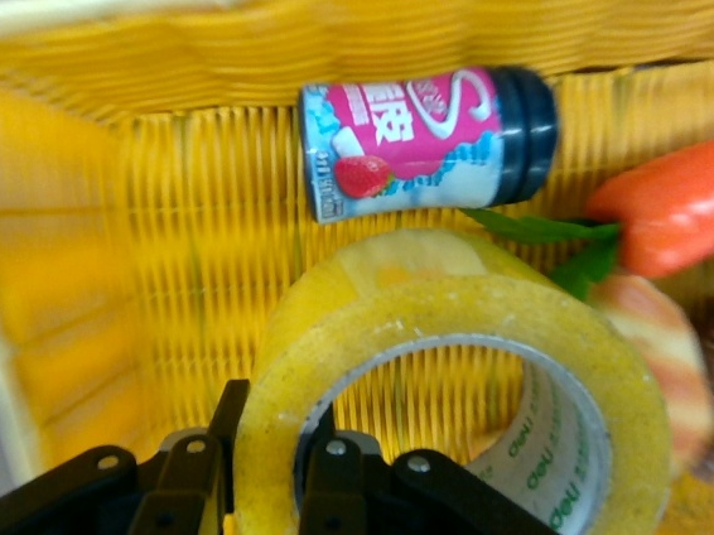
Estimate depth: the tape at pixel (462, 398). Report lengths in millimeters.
Estimated at 229 mm.

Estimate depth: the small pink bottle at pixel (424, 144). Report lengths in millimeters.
Estimated at 151 mm.

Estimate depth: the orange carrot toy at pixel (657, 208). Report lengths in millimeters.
Estimated at 169 mm.

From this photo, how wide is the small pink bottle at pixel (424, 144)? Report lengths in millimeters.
About 43 mm, judging by the image.

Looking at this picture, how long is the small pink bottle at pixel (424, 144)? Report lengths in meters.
0.079 m or so.

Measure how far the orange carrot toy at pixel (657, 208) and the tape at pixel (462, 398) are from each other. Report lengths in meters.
~0.116 m

